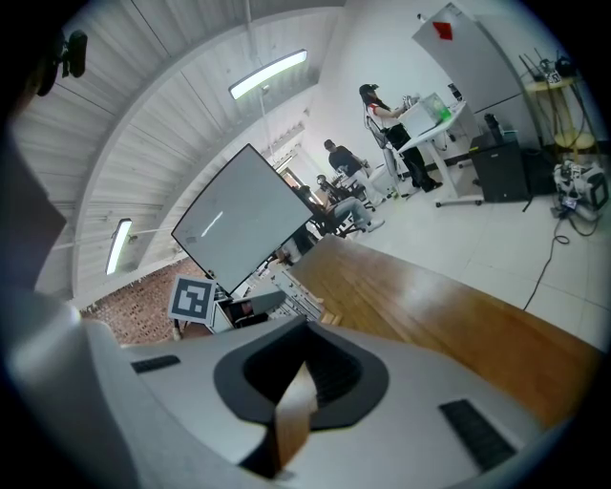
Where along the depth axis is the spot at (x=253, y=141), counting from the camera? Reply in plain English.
The distance from the camera to the spot at (x=253, y=141) is 303 cm.
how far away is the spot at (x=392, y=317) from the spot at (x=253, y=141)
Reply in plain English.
Between the spot at (x=253, y=141) and the spot at (x=392, y=317), the distance is 411 cm.
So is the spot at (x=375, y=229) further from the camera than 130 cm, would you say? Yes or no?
Yes
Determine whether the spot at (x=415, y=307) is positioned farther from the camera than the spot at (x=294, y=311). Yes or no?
No
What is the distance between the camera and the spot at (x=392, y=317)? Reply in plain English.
The distance between the lens and the spot at (x=392, y=317) is 21 cm.
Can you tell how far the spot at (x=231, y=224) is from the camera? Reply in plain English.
The camera is separated from the spot at (x=231, y=224) by 124 cm.
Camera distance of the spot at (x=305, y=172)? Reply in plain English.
In camera coordinates, the spot at (x=305, y=172) has a depth of 459 cm.
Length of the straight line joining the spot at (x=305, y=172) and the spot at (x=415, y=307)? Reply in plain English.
In the real scene, the spot at (x=305, y=172) and the spot at (x=415, y=307) are separated by 506 cm, point to point.
